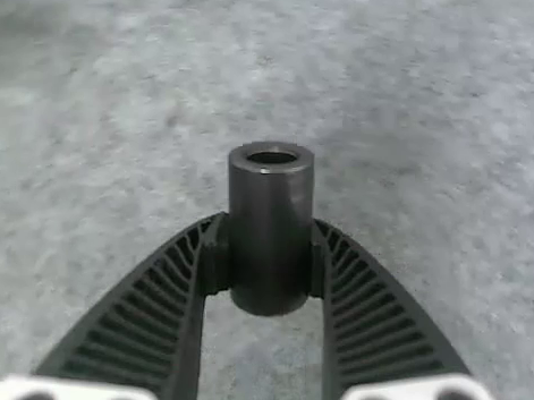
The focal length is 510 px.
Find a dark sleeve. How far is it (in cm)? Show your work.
Position in the image: (271, 196)
Edges: (270, 141), (270, 315)
Apparent size = 315 - 141 = 174 px
Physical size: about 4.4 cm
Distance = focal length * physical size / apparent size = 510 * 4.4 / 174 = 12.9 cm
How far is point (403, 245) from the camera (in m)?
0.225
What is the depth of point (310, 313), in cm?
21.3
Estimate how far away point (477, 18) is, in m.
0.268
